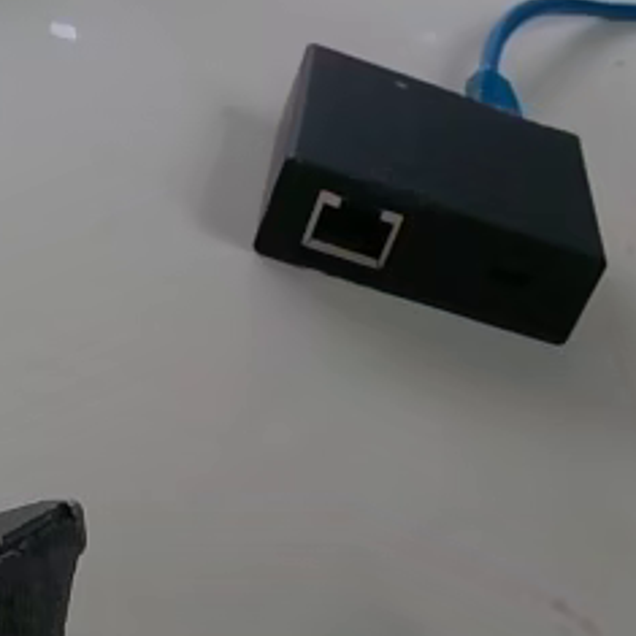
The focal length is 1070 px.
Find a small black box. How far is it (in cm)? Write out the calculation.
Position in the image: (437, 198)
Endpoints: (277, 145), (605, 255)
Apparent size = sqrt((605 - 277)**2 + (255 - 145)**2) = 346 px
Actual size ~ 5.8 cm
Distance from the camera = focal length * actual size / apparent size = 1070 * 5.8 / 346 = 17.9 cm
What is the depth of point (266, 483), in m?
0.143
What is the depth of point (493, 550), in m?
0.149
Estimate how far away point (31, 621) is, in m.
0.088
